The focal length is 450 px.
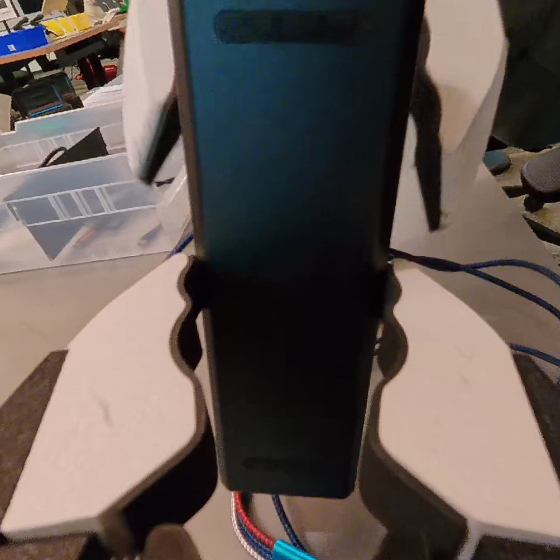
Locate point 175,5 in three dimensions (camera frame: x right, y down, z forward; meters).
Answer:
(-0.020, -0.052, 0.088)

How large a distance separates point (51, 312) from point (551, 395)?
401 millimetres

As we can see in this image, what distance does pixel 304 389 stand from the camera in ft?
0.439

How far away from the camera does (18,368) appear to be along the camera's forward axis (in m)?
0.341

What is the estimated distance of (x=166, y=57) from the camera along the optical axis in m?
0.120

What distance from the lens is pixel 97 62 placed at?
4.023m

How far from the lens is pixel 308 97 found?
0.309 feet

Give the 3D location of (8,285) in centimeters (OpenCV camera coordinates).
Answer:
(-26.9, 0.7, 45.4)

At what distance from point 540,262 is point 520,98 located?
109mm

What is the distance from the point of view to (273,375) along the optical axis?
0.132 metres

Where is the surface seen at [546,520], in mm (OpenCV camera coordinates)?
(37, 33, 59)

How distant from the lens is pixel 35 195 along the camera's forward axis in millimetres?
403

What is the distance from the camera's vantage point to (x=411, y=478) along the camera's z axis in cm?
6.5

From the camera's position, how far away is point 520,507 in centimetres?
6.1
